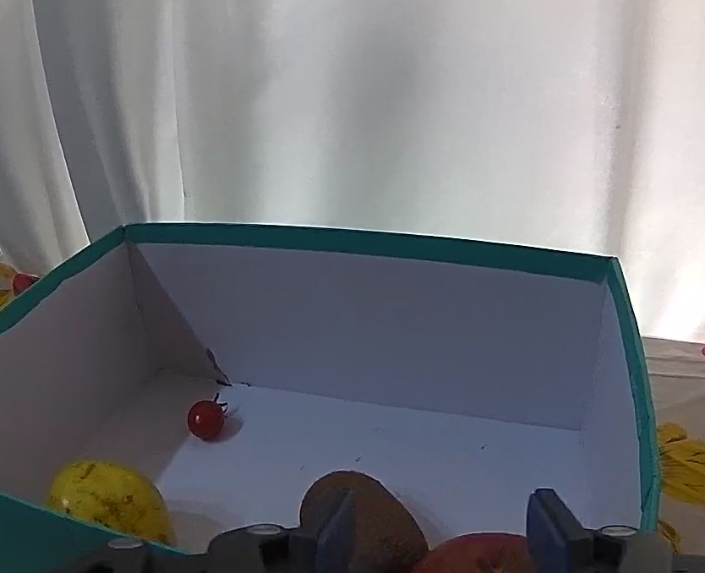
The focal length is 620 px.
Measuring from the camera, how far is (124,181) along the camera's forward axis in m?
0.47

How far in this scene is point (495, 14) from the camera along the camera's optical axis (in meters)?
0.35

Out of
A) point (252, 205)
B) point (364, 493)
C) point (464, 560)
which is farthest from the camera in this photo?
point (252, 205)

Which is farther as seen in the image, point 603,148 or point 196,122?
point 196,122

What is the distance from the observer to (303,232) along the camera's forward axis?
1.099ft

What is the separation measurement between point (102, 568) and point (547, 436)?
29.5cm

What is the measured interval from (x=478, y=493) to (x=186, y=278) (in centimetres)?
20.7

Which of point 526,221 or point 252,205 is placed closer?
point 526,221

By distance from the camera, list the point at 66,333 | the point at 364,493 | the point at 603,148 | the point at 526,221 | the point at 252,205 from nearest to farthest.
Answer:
the point at 364,493 → the point at 66,333 → the point at 603,148 → the point at 526,221 → the point at 252,205

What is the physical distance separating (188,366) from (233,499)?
4.74 inches

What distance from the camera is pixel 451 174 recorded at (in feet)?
1.35

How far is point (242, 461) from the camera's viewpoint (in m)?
0.33

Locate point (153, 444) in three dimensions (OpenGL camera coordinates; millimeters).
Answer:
(-118, -89, -347)

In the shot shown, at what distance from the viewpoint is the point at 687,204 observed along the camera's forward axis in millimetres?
370

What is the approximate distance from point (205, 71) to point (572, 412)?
0.32m

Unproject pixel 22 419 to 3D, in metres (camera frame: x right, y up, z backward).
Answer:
(-0.174, -0.064, -0.292)

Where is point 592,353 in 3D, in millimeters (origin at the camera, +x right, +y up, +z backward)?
(123, -34, -309)

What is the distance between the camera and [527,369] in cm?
32.5

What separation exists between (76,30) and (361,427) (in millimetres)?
346

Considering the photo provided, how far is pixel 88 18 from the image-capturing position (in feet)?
1.32

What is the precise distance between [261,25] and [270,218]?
0.14m

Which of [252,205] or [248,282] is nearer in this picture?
[248,282]

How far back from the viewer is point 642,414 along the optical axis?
7.46 inches
